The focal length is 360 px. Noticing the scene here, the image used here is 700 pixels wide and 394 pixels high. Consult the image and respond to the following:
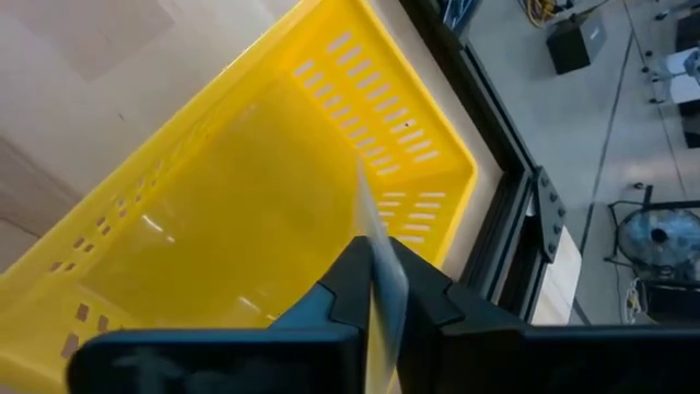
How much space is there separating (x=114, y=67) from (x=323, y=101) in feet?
0.292

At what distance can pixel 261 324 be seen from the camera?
160 mm

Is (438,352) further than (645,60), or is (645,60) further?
(645,60)

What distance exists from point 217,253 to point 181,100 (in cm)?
6.5

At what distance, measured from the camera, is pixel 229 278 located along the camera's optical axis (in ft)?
0.498

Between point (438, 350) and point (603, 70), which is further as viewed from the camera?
point (603, 70)

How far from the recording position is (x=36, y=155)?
0.117 meters

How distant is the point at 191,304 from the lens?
0.142 m

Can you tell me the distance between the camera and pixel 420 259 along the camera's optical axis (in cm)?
8.8

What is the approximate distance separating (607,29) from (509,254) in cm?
366.3

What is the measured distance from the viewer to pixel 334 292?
70mm

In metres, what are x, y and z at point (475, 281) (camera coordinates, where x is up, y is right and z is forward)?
(-0.061, 0.089, 0.250)

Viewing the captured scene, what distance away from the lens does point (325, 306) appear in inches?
2.54

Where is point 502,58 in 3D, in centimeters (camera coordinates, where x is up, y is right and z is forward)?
(74.8, 83.9, 193.5)

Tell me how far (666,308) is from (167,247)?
3533 mm

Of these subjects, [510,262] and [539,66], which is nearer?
[510,262]

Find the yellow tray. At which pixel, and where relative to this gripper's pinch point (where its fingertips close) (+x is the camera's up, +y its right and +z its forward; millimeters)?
(231, 208), offset (13, -61, 45)

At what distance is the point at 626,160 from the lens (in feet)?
9.999

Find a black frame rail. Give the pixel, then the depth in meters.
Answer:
(498, 220), 0.275 meters
